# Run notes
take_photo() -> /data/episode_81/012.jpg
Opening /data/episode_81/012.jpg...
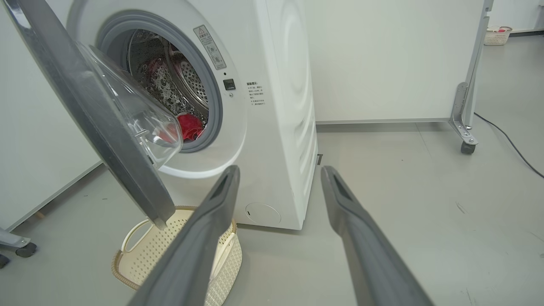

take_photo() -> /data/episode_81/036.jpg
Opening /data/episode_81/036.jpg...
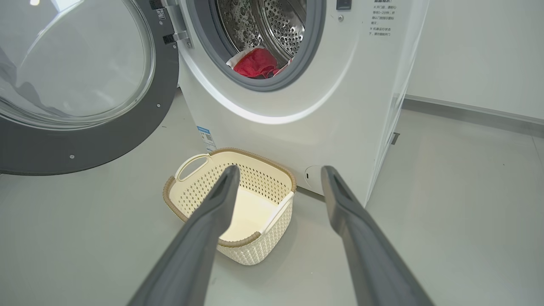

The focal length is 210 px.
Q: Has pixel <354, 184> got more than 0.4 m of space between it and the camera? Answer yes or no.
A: Yes.
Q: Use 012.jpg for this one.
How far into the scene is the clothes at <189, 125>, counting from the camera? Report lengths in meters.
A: 0.65 m.
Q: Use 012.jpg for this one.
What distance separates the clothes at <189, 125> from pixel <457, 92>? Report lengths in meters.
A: 1.04 m.
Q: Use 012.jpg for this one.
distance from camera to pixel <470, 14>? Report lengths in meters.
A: 0.67 m.
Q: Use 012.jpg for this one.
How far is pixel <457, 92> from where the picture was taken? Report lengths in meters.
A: 0.83 m.
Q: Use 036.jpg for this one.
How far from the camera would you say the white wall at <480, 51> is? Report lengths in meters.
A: 0.66 m.
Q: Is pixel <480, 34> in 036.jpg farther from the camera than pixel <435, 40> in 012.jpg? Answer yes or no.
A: No.
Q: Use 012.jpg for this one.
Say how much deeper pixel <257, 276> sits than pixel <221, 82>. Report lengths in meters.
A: 0.14 m.
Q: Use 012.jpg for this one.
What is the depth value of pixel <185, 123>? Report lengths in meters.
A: 0.65 m.
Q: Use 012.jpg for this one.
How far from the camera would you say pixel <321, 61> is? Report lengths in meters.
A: 0.88 m.
